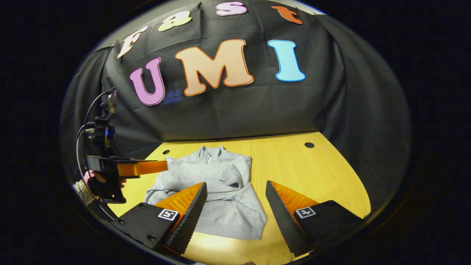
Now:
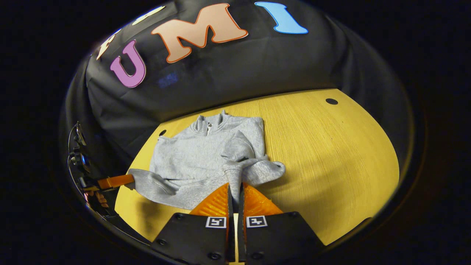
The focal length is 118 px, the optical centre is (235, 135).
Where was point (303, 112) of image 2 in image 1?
[283, 153]
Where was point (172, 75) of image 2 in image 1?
[184, 105]
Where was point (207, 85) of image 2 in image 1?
[212, 122]
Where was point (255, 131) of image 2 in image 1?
[245, 166]
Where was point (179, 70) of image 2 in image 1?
[191, 102]
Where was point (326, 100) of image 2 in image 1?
[305, 144]
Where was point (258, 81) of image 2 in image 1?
[253, 124]
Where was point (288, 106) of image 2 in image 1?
[272, 148]
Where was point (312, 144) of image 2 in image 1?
[283, 178]
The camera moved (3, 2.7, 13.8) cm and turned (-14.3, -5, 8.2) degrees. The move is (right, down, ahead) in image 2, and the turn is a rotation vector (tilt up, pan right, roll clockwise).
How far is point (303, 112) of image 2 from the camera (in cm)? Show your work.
Same point in image 1: (283, 153)
Lens distortion: too large to triangulate
Estimated depth ≈ 35.6 cm
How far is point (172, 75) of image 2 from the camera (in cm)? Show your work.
Same point in image 1: (184, 105)
Lens distortion: too large to triangulate
Estimated depth ≈ 42.6 cm
